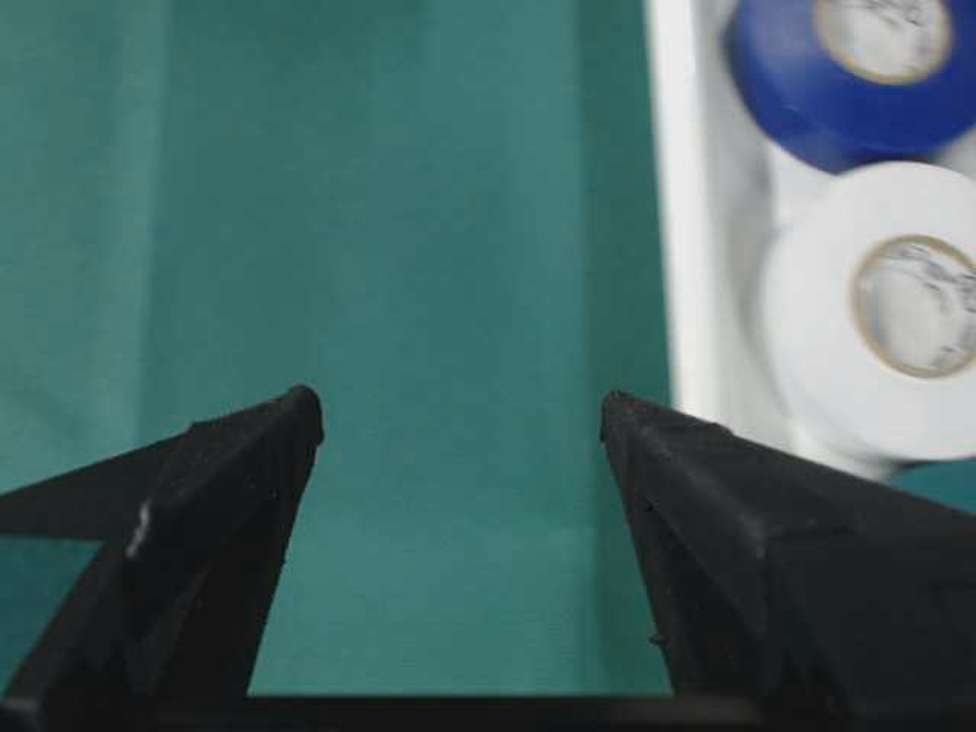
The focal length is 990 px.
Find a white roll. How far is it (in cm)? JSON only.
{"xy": [870, 281], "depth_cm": 25.6}
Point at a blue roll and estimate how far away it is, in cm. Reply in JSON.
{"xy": [856, 83], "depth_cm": 25.9}
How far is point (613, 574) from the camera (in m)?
0.249
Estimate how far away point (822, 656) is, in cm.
8.0
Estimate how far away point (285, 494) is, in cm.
13.8
